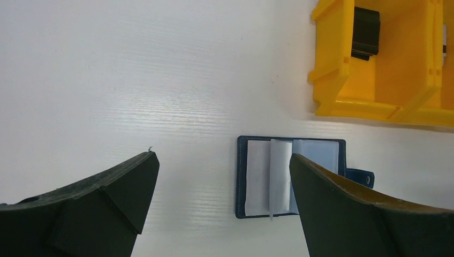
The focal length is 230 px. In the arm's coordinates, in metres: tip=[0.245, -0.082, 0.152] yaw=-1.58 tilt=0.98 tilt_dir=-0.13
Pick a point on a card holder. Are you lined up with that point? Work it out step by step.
Card holder: pixel (265, 196)
Spot straight below the gripper: (206, 152)
Offset right in the image ≈ 0.078 m
Offset up in the image ≈ -0.057 m
Image right, in the arm's axes = (cos(yaw), sin(yaw)) = (cos(-1.58), sin(-1.58)) = (-0.009, -1.000)
Image up, in the arm's axes = (-sin(yaw), cos(yaw)) = (1.000, -0.009)
Move = offset right × image right + offset up × image up = 0.078 × (-0.009, -1.000) + (-0.057) × (1.000, -0.009) = (-0.058, -0.077) m
New position = tip + move = (0.245, -0.082) + (-0.058, -0.077) = (0.187, -0.159) m
Distance to move = √((-0.058)² + (-0.077)²) = 0.096 m
Lined up (within 0.02 m)? 0.096 ≥ 0.02, so no
